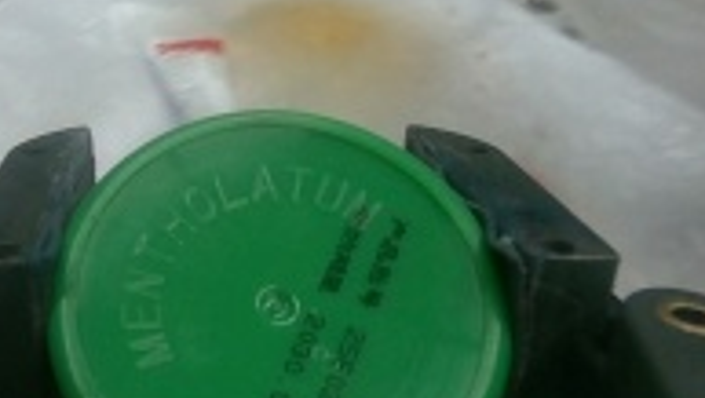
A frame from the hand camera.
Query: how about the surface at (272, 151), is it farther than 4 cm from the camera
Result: yes
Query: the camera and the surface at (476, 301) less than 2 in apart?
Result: no
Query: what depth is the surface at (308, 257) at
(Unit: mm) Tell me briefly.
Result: From where the picture was taken, the surface at (308, 257) is about 70 mm away.
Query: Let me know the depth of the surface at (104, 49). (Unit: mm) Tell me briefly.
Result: Along the camera's viewing axis, the surface at (104, 49) is 330 mm out.
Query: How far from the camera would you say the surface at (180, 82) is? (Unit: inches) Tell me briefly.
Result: The camera is separated from the surface at (180, 82) by 12.5 in.
